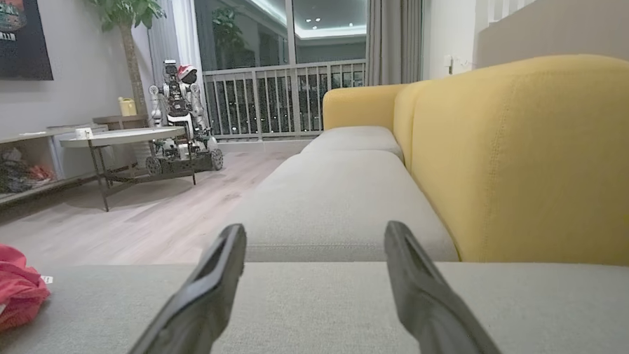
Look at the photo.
Prompt: Pick the nearer of the point at column 449, row 162 and the point at column 427, row 59. Format: JSON
Response: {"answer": "point at column 449, row 162"}

Prompt: Pick the nearer of the point at column 555, row 345 and the point at column 20, row 236. Format: JSON
Response: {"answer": "point at column 555, row 345"}

Prompt: Pick the nearer of the point at column 328, row 77 and the point at column 373, row 153. Format: JSON
Response: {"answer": "point at column 373, row 153"}

Prompt: distance from camera to the point at column 152, row 165 in feet? Format: JSON
Response: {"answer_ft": 10.2}

Prompt: Measure the point at column 555, row 345 to the point at column 20, row 236, straight line. I need it in feet. Format: JSON
Response: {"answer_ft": 7.8}

